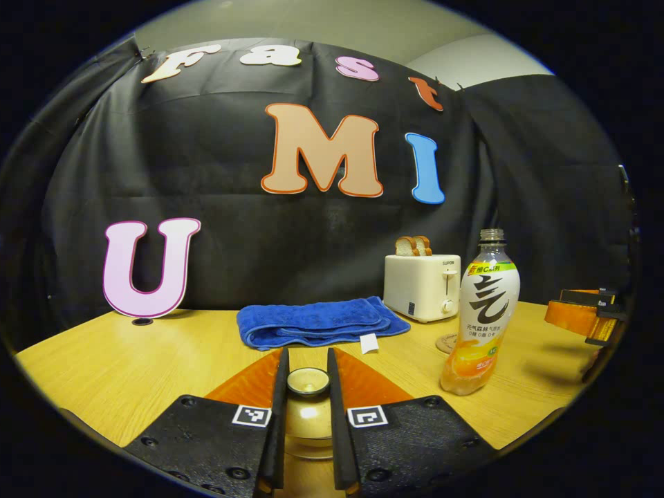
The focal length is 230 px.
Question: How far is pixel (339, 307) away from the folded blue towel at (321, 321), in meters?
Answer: about 0.109 m

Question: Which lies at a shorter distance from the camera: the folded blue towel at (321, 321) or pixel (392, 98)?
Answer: the folded blue towel at (321, 321)

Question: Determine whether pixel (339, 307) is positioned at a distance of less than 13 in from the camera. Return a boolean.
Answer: false

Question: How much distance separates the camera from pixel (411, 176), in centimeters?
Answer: about 66.9 cm

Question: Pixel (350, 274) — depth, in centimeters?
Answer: about 63.8 cm

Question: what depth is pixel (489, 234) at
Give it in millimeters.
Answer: about 180 mm

